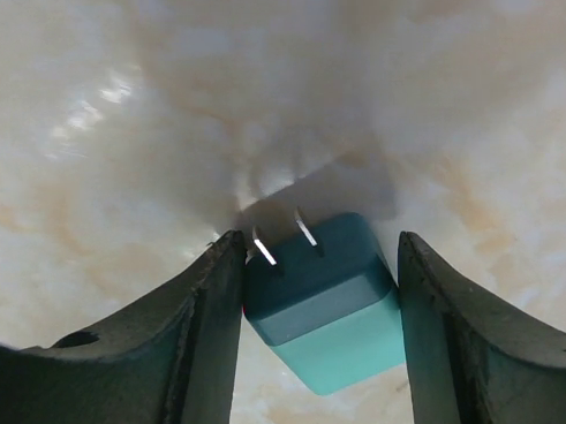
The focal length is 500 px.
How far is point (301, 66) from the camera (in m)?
0.127
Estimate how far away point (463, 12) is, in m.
0.126
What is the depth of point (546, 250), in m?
0.175
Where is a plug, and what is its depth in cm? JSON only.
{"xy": [319, 287], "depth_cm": 13.2}
